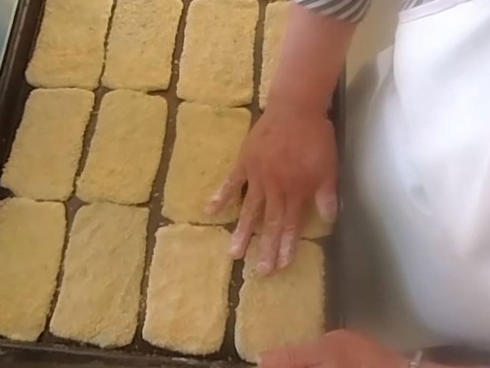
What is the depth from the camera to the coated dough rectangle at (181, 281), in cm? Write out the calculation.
Edge pixels: (195, 225), (181, 353)
Physical span parallel to the image plane ≈ 13.8 cm
Span in the image = √((195 − 181)² + (353 − 225)²) = 129 px
Focal length ≈ 440 px
Depth = focal length × physical span / span in the image = 440 × 13.8 / 129 = 47.1 cm
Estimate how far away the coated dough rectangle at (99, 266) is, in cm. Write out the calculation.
Edge pixels: (118, 204), (89, 343)
Physical span parallel to the image plane ≈ 15.5 cm
Span in the image = √((118 − 89)² + (343 − 204)²) = 142 px
Depth = focal length × physical span / span in the image = 440 × 15.5 / 142 = 48.0 cm
